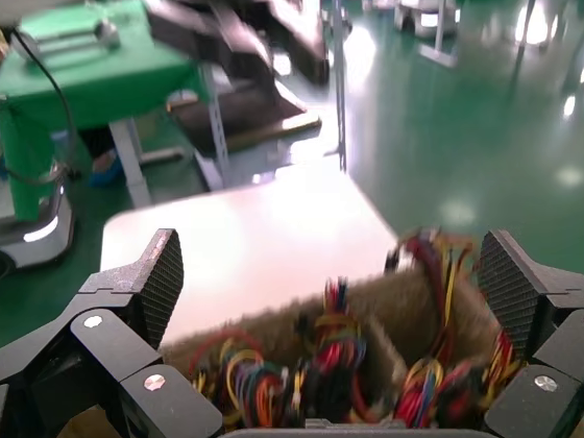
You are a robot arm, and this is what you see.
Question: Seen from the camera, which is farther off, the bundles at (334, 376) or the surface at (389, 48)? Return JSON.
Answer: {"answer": "surface at (389, 48)"}

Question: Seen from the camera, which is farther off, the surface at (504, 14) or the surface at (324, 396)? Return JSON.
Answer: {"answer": "surface at (504, 14)"}

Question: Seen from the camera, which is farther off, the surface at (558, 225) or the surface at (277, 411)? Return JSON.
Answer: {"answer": "surface at (558, 225)"}

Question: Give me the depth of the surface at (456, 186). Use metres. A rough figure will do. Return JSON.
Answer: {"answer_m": 2.3}

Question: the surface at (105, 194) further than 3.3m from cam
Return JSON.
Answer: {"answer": false}

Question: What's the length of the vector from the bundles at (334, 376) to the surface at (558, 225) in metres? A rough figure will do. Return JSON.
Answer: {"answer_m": 2.0}

